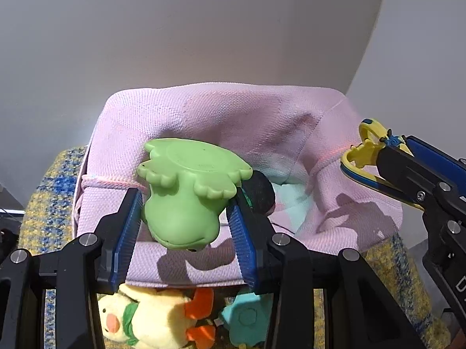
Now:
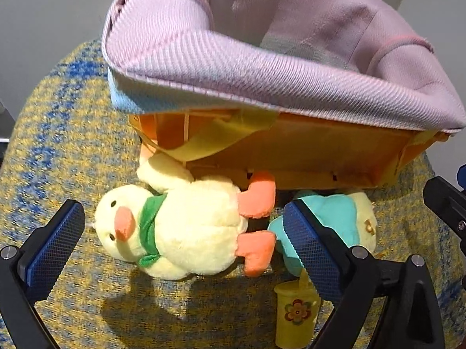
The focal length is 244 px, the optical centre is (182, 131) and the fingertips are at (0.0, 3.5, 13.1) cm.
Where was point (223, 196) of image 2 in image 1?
[174, 307]
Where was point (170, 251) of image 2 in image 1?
[143, 339]
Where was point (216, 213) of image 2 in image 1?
[169, 319]
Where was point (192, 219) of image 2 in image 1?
[154, 322]
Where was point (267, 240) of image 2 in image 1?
[209, 331]
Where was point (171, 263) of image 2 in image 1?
[146, 344]
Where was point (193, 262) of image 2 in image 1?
[159, 345]
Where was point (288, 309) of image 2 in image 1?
out of view
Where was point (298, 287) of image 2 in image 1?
out of view
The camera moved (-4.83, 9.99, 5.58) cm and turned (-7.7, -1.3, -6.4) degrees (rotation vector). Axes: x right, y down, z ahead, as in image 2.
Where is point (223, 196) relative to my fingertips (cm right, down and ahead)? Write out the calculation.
Same point in image 1: (174, 307)
Lens distortion: too large to triangulate
Depth: about 15.8 cm
Right of the camera: about 2.8 cm
Down from the camera: about 4.4 cm
From the fingertips = (right, down, depth) - fingertips = (2.8, 4.4, 15.8) - (0.0, 3.5, 13.1) = (2.8, 0.9, 2.7) cm
If I closed now, would that point be between the fingertips? no
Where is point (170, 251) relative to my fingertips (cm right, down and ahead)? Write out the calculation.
Same point in image 1: (143, 339)
Lens distortion: too large to triangulate
Depth: about 14.5 cm
Right of the camera: about -0.8 cm
Down from the camera: about 7.9 cm
From the fingertips = (right, down, depth) - fingertips = (-0.8, 7.9, 14.5) - (0.0, 3.5, 13.1) = (-0.8, 4.4, 1.4) cm
If I closed now, would that point be between the fingertips? no
